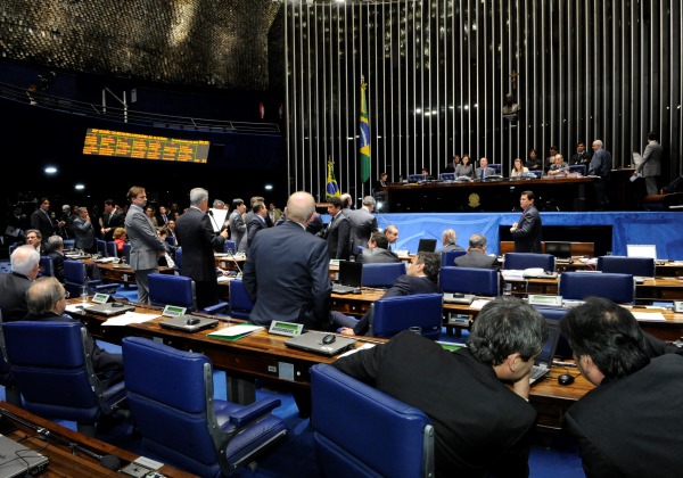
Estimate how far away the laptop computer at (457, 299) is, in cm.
360.9
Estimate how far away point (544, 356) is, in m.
2.142
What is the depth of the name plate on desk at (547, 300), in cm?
327.9
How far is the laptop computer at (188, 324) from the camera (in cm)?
288.3
